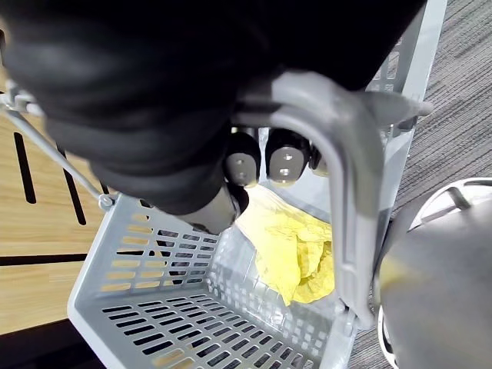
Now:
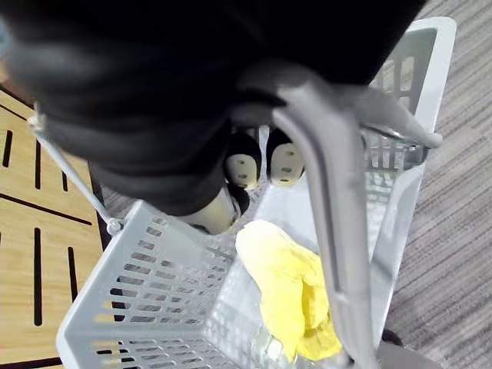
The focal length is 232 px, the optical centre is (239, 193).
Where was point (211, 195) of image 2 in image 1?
on the gripper
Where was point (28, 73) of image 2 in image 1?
on the gripper
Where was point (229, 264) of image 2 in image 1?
hidden
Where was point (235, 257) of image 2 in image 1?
hidden
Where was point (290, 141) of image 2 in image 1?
moved
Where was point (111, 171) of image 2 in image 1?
on the gripper
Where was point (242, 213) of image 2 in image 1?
on the gripper
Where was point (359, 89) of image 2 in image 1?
on the gripper
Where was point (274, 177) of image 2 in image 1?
on the gripper
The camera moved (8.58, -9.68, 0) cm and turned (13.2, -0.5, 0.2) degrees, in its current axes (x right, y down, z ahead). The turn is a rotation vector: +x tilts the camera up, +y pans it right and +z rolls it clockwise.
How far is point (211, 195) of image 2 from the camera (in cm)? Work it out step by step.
Same point in image 1: it moves with the camera, so can't triangulate
Depth by eye: about 8.3 cm
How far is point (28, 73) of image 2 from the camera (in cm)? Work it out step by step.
Same point in image 1: it moves with the camera, so can't triangulate
Depth by eye: about 4.2 cm
